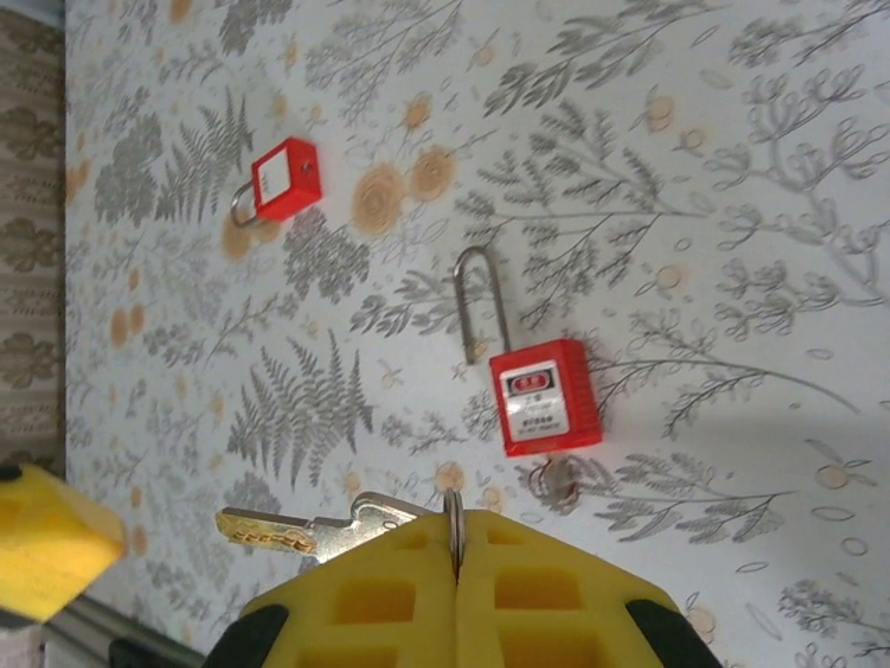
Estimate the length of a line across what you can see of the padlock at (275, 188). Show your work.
Physical size ≈ 4.3 cm
Edge pixels: (258, 158), (291, 215)
Size in the image = √((291 − 258)² + (215 − 158)²) = 66 px
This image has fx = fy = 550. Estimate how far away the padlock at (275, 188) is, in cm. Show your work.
Depth = focal length × physical size / size in the image = 550 × 4.3 / 66 = 35.8 cm
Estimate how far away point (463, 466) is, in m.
0.274
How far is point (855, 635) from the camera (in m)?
0.177
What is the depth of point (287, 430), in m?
0.362
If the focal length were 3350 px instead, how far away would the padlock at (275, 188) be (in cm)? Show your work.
Depth = focal length × physical size / size in the image = 3350 × 4.3 / 66 = 218.3 cm
